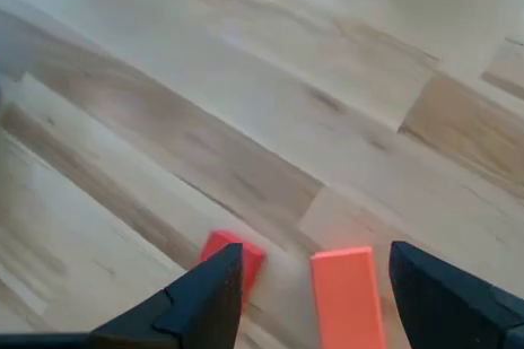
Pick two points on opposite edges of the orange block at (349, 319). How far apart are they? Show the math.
True span: about 2.8 cm
Edge pixels: (319, 324), (379, 316)
Span in pixels = sqrt((379 - 319)^2 + (324 - 316)^2) = 61 px
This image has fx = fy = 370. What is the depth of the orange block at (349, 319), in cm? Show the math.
Depth = focal length * true span / span in pixels = 370 * 2.8 / 61 = 17.0 cm
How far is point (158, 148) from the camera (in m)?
0.232
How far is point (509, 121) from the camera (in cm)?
18.4
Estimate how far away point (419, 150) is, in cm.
19.3
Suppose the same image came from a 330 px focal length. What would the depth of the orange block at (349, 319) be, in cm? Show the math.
Depth = focal length * true span / span in pixels = 330 * 2.8 / 61 = 15.1 cm
